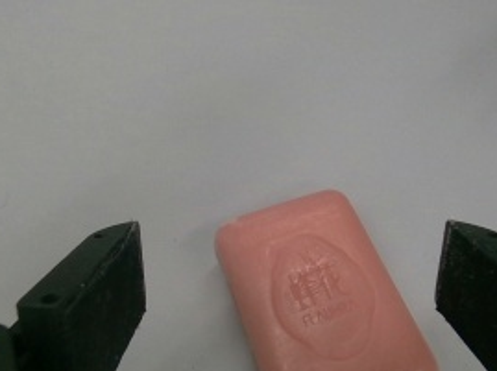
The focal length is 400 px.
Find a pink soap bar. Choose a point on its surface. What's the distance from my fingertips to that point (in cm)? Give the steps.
Where the fingertips would meet: pixel (283, 248), depth ≈ 11.4 cm
Pink soap bar: pixel (340, 349), depth ≈ 12.3 cm
Ahead = object depth - fingertip depth = 12.3 - 11.4 = 0.9 cm
Right of the fingertips ≈ 1.8 cm
Down from the fingertips ≈ 3.2 cm
Total distance = sqrt(ahead^2 + right^2 + down^2) = sqrt(0.9^2 + 1.8^2 + 3.2^2) = 3.8 cm
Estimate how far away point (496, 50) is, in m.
0.22
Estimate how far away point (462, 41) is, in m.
0.23
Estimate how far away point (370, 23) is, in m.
0.23
